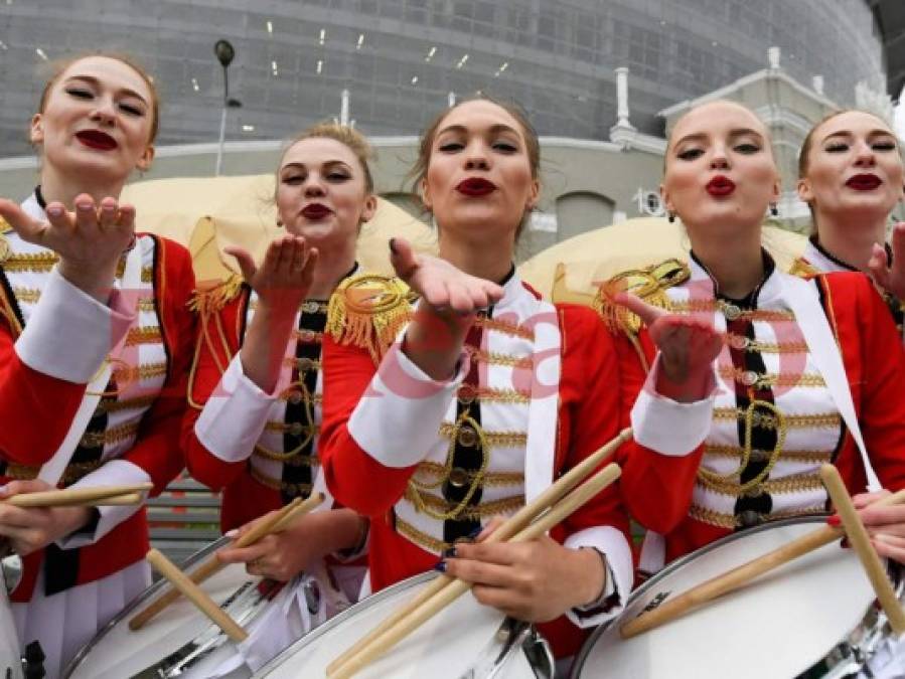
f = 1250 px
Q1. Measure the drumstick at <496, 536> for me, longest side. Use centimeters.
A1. 39.0cm.

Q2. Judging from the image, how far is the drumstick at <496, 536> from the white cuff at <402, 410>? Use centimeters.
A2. 16.6cm.

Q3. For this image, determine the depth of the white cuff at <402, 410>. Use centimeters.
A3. 132.0cm.

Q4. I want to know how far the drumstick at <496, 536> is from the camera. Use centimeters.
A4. 127.6cm.

